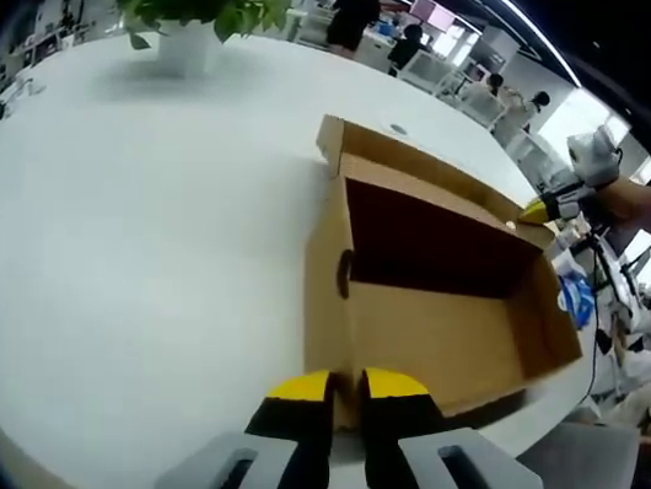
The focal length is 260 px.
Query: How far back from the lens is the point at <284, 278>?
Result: Somewhere near 8.4 in.
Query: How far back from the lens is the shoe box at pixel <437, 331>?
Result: Somewhere near 8.6 in.
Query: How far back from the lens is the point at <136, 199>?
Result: Somewhere near 8.1 in.
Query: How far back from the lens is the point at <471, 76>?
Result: Somewhere near 106.7 in.
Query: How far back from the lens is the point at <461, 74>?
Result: Somewhere near 100.7 in.
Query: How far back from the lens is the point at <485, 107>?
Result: Somewhere near 91.9 in.
